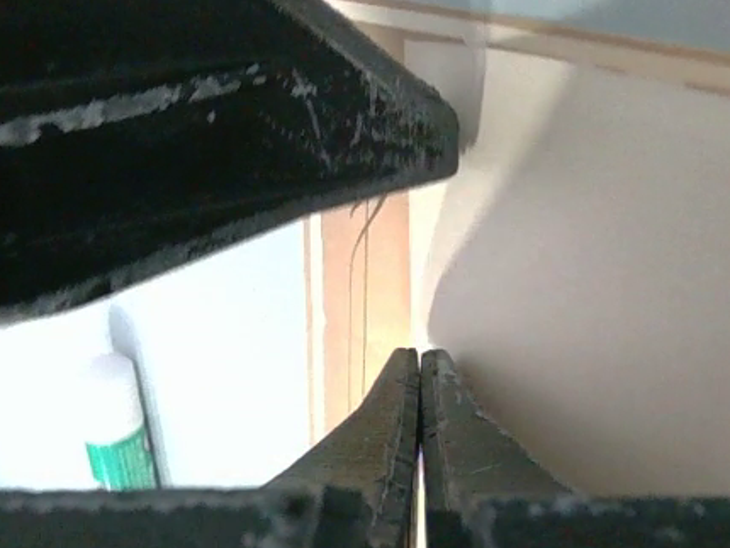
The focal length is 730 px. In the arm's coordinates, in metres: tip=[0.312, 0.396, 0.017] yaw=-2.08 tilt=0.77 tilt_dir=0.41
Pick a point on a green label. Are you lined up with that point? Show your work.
Green label: pixel (123, 469)
Where the gripper would land if it went straight down: (437, 352)
Gap right in the picture ≈ -0.113 m
Gap up in the picture ≈ -0.078 m
Picture right, in the arm's axes = (cos(yaw), sin(yaw)) = (cos(-2.08), sin(-2.08)) = (-0.487, -0.873)
Picture up, in the arm's axes = (-sin(yaw), cos(yaw)) = (0.873, -0.487)
Move = gap right × picture right + gap up × picture up = -0.113 × (-0.487, -0.873) + (-0.078) × (0.873, -0.487) = (-0.013, 0.137) m
Goal = tip + move = (0.312, 0.396) + (-0.013, 0.137) = (0.299, 0.533) m
Distance to move = √((-0.013)² + 0.137²) = 0.138 m
Lined up (within 0.02 m)? 0.138 ≥ 0.02, so no
